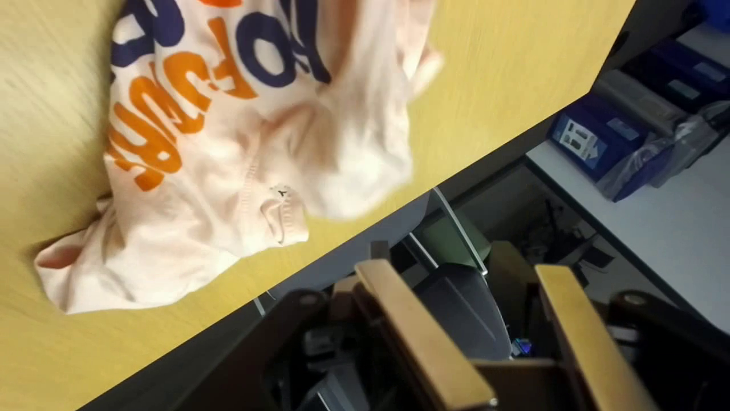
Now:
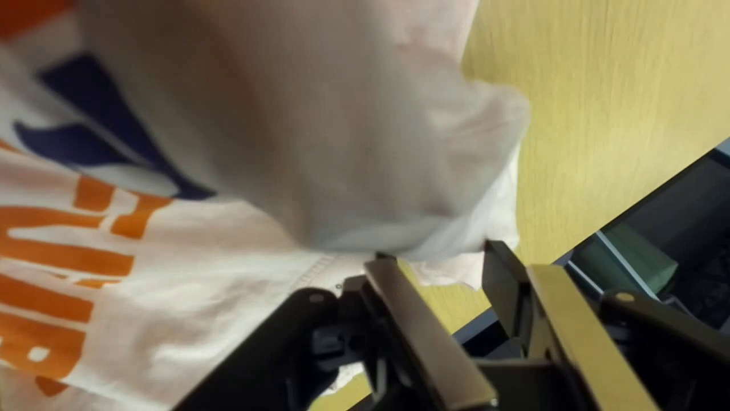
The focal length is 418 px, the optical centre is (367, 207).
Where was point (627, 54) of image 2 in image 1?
[483, 63]
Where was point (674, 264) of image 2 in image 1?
[489, 245]
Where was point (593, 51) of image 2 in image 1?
[468, 57]
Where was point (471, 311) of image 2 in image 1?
[369, 219]
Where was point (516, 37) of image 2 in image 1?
[435, 41]
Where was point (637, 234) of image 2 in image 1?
[470, 222]
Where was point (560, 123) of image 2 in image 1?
[445, 95]
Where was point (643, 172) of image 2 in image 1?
[481, 139]
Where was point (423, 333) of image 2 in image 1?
on the gripper
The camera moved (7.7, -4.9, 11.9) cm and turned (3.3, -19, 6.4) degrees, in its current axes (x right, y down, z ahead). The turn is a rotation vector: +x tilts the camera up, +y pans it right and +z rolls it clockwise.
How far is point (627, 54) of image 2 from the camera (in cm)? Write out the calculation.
In image 1: (483, 63)
Lens distortion: small
With the camera's turn undone = (483, 63) rotated by (-3.3, 19, -6.4) degrees = (630, 47)
Shift in y = 47 - 54 = -7 px, too small to triangulate
Depth by eye ≈ 20.1 cm
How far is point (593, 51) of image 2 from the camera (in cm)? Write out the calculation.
In image 1: (468, 57)
Lens distortion: small
With the camera's turn undone = (468, 57) rotated by (-3.3, 19, -6.4) degrees = (610, 45)
Shift in x = 610 - 593 = 17 px
Pixels from centre = 610 - 367 = 243 px
Depth = (focal length × move right - pixels from centre × move ahead) / shift = (418 × 7.7 - 243 × 11.9) / 17 = (3218.6 - 2891.7) / 17 = 326.9 / 17 = 19.2 cm
